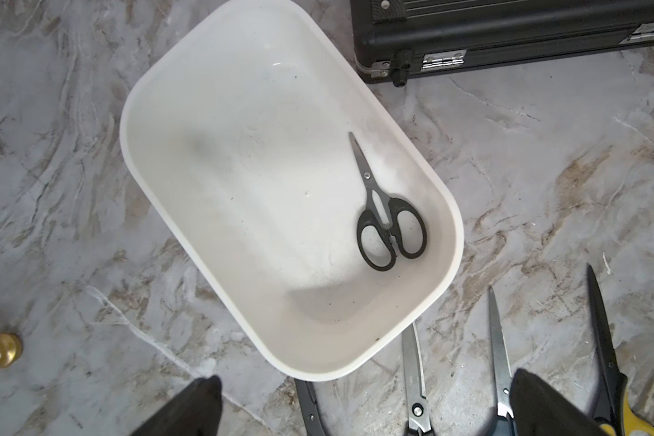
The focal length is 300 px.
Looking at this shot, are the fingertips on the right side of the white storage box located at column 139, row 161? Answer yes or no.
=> Yes
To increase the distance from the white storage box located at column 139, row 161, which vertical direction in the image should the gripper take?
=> Down
